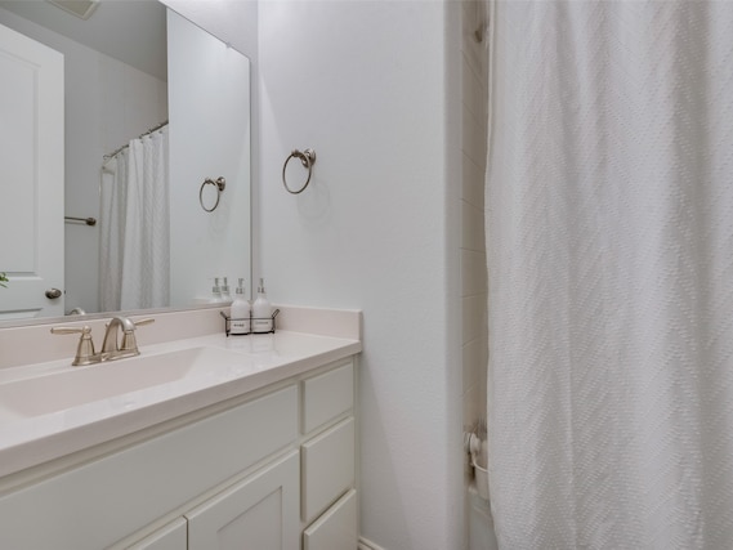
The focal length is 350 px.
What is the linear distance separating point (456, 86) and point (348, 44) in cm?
39

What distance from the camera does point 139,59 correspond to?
40.2 inches

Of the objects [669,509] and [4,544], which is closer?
[4,544]

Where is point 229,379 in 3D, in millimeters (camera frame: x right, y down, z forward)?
(-263, 200, 655)

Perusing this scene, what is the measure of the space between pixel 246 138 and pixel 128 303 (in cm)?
75

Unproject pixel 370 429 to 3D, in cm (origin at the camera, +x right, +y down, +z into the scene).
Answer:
(1, 46, 104)

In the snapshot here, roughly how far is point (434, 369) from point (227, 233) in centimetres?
88

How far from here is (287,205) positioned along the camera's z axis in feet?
4.03

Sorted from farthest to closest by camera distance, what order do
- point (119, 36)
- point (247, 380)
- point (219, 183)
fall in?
1. point (219, 183)
2. point (119, 36)
3. point (247, 380)

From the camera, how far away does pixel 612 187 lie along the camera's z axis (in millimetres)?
818

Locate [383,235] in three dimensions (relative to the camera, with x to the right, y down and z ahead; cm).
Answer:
(5, -12, 102)

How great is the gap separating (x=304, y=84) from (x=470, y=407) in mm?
1194

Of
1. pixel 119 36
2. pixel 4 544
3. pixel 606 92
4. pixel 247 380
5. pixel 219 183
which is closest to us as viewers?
pixel 4 544

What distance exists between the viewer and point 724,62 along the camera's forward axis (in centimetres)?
71

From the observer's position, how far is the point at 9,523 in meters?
0.40

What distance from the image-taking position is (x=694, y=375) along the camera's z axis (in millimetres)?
722

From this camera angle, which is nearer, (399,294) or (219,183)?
(399,294)

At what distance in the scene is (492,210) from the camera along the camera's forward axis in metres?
0.94

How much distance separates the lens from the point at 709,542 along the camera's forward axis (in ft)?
2.40

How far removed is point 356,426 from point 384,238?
22.2 inches

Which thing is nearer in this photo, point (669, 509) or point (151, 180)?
point (669, 509)

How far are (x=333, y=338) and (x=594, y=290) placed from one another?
0.70 meters

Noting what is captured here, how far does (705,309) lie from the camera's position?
0.73 m
